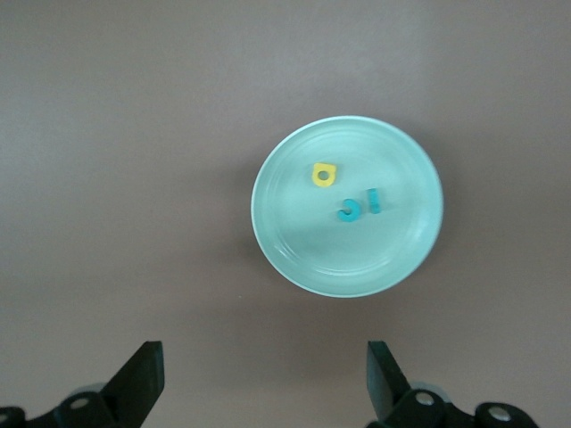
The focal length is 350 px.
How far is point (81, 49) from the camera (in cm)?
36.0
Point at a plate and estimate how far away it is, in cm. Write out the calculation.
Pixel: (348, 205)
Opposite edges: (280, 273), (413, 140)
Size in pixels = √((413 − 280)² + (273 − 140)²) = 188 px
Real size ≈ 19.7 cm
Distance from the camera = focal length × real size / size in pixels = 350 × 19.7 / 188 = 36.7 cm
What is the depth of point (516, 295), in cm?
39.7
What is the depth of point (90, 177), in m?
0.40
